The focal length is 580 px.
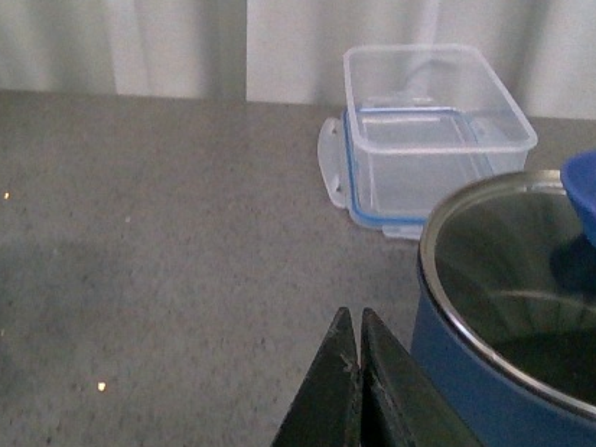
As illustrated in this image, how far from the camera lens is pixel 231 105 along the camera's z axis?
0.618 m

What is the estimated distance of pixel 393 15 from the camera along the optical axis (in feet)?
1.871

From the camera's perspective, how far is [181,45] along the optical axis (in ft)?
1.952

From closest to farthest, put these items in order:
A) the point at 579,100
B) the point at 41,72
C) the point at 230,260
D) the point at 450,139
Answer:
the point at 230,260, the point at 450,139, the point at 579,100, the point at 41,72

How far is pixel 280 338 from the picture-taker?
1.152ft

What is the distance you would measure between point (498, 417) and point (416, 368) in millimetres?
173

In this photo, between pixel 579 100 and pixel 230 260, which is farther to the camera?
pixel 579 100

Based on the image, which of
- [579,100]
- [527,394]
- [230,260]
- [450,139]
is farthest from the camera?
[579,100]

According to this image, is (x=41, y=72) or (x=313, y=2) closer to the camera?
(x=313, y=2)

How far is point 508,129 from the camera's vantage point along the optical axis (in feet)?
1.433

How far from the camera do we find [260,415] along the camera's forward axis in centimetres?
30.7

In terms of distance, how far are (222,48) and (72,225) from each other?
27.2 cm

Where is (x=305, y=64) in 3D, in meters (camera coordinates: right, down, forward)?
(0.007, -0.167, 0.595)

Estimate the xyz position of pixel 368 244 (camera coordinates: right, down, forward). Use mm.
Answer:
(52, 15, 426)

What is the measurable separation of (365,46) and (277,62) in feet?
0.307

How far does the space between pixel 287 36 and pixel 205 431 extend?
1.343 ft

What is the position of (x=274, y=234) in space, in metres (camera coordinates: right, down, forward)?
(-0.017, 0.008, 0.435)

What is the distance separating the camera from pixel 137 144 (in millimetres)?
546

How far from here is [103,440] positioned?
0.294 meters

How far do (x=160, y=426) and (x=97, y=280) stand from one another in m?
0.130

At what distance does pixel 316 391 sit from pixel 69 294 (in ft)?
1.111

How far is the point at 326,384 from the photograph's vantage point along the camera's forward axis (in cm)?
8.0

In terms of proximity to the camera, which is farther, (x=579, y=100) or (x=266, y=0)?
(x=579, y=100)
